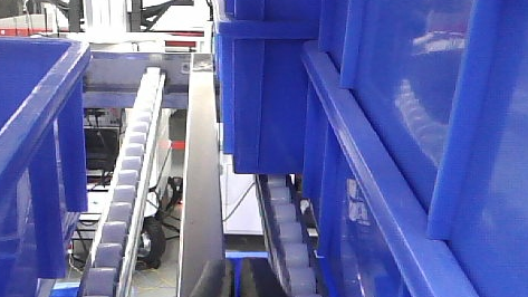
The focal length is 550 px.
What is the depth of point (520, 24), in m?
0.188
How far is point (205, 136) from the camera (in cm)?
70.4
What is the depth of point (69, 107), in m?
0.473
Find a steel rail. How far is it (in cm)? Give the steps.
Pixel: (201, 202)
Edge pixels: (183, 189), (219, 191)
Size in pixels = sqrt((219 - 183)**2 + (191 - 189)**2) = 36 px
True size ~ 3.9 cm
Distance from the camera = focal length * true size / size in pixels = 550 * 3.9 / 36 = 59.6 cm
